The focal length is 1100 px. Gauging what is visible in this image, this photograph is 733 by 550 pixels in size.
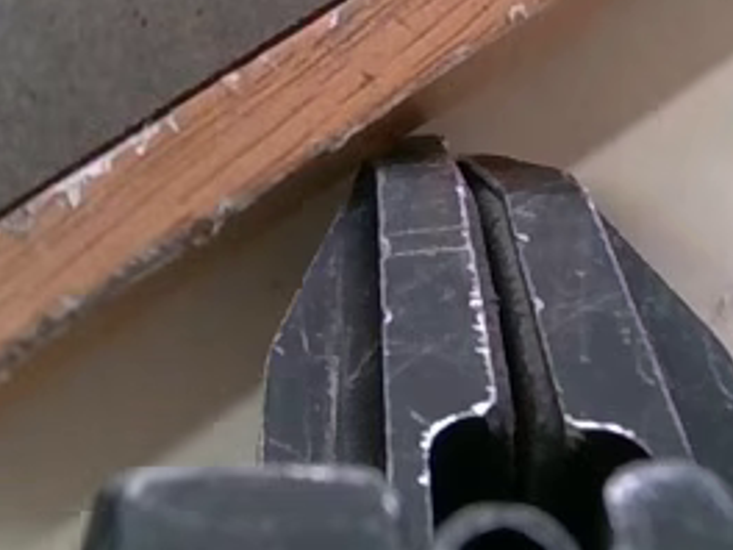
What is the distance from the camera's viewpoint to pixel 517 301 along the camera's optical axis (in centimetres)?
7.6

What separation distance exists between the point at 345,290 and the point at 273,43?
0.03 metres

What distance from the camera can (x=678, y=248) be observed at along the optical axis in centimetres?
11.3

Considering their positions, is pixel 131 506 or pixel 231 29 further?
pixel 231 29

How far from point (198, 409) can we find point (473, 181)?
3.7 cm

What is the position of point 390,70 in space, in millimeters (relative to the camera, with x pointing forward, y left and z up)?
(90, -2, 17)

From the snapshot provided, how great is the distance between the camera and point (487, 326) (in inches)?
2.79

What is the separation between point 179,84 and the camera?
9.1 cm

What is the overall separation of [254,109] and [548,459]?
0.04 metres

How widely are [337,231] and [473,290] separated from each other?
16 millimetres

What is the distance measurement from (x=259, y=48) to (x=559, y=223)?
0.097 ft

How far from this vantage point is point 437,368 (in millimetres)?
68

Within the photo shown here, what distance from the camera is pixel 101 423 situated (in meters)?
0.11

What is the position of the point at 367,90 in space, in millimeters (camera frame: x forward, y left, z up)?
(89, 0, 15)

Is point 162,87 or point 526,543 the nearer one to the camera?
point 526,543

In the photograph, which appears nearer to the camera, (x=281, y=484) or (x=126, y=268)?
(x=281, y=484)

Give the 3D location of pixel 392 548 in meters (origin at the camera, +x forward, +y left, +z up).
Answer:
(0.051, -0.001, -0.012)

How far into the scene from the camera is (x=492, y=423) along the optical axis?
6.6cm

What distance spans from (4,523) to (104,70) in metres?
0.05

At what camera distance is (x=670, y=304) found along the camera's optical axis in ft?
0.25

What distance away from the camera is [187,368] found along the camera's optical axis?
0.11 m
